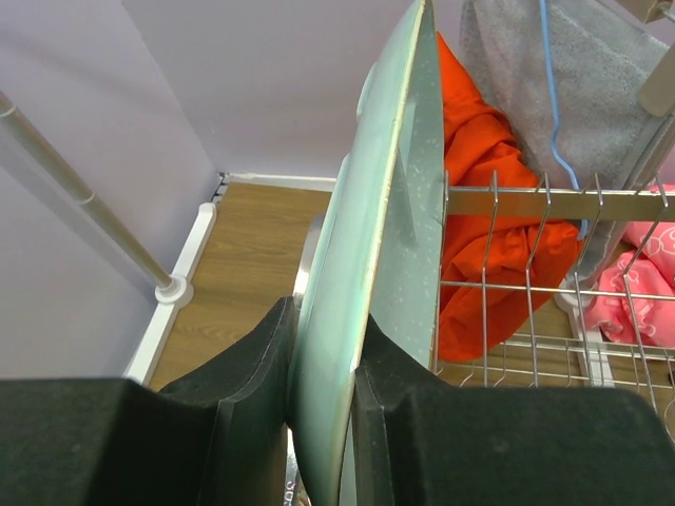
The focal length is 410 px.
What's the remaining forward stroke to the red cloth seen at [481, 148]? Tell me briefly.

Approx. 22.4 centimeters.

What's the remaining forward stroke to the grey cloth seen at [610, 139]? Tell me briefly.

Approx. 13.4 centimeters.

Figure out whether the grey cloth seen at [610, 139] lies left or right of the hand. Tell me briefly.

Right, that's it.

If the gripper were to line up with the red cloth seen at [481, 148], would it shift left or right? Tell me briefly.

Right for the red cloth seen at [481, 148].

